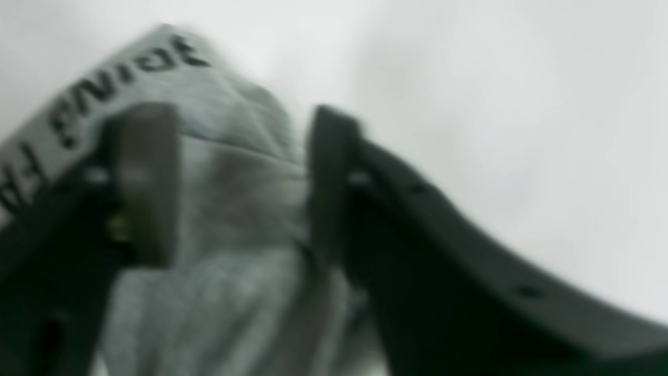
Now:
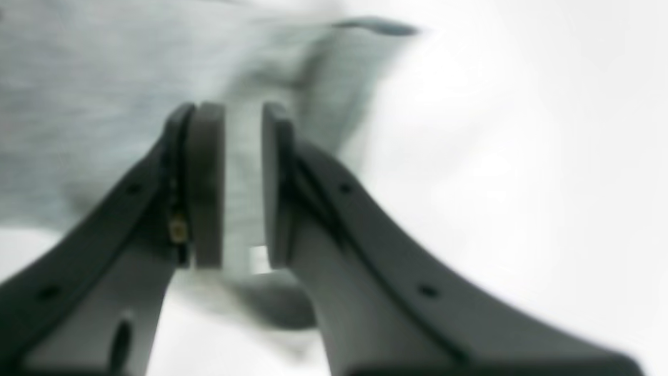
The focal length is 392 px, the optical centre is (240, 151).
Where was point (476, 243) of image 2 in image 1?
[590, 222]
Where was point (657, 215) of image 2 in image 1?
out of view
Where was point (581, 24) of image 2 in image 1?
out of view
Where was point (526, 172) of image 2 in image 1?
[617, 132]
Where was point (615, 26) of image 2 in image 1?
out of view
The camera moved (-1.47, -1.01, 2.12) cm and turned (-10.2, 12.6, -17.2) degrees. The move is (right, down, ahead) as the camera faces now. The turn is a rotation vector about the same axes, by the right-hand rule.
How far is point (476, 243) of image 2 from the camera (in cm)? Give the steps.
In image 1: (590, 222)
Lens distortion: small
Without the rotation = (590, 222) rotated by (10.2, -12.6, 17.2) degrees = (432, 219)
Disparity in x = 432 − 476 = -44 px
Pixels from centre = 432 − 240 = 192 px
Depth = (focal length × move right − pixels from centre × move ahead) / disparity = (392 × (-1.47) − 192 × 2.12) / (-44) = (-576.24 − 407.04) / (-44) = -983.28 / (-44) = 22.3 cm
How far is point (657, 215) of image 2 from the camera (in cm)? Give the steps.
In image 1: out of view, so can't triangulate
Depth by eye ≈ 25.5 cm
